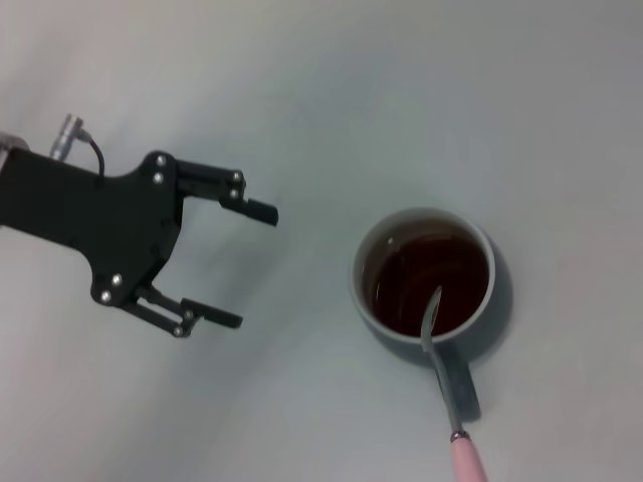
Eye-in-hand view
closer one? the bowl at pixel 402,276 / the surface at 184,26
The bowl at pixel 402,276 is the nearer one.

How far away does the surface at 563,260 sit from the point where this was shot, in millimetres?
It's 388 mm away.

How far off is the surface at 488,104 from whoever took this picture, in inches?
17.1 in from the camera.

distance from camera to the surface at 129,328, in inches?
18.5 in, roughly.

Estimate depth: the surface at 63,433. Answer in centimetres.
46.0 cm.

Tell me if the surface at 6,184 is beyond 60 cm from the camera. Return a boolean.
False

